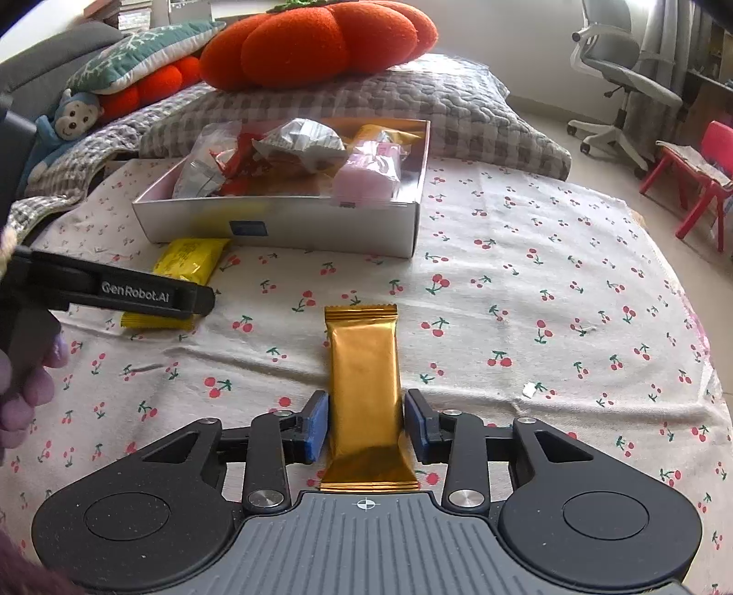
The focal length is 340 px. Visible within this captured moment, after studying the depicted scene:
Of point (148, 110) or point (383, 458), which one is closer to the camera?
point (383, 458)

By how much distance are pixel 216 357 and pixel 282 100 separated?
0.37 meters

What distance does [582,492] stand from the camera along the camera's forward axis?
51 millimetres

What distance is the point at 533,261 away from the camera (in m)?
0.24

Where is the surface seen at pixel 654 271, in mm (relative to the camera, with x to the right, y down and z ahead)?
(275, -43, 239)

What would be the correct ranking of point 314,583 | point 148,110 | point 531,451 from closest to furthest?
point 314,583
point 531,451
point 148,110

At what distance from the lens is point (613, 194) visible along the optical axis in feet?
3.37

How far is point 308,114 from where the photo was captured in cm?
37.4

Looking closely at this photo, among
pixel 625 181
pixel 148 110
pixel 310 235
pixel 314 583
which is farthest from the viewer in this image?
pixel 625 181

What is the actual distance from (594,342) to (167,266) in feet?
0.99

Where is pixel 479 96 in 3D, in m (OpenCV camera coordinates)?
(0.146, -0.286, 0.360)

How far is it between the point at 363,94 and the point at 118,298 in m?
0.38

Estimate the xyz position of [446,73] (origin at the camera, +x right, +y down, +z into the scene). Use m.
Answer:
(0.140, -0.427, 0.477)

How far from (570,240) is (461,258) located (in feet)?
0.38

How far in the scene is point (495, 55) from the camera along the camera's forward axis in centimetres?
150.7

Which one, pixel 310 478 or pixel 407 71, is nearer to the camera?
pixel 310 478

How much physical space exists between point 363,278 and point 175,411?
0.14 meters

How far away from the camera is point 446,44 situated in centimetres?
153.3

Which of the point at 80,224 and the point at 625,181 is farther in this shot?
the point at 625,181

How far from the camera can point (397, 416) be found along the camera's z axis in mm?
135

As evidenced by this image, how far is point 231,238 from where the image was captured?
25.3cm

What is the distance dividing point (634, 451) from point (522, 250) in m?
0.17

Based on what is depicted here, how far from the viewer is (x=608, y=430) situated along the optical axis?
148mm
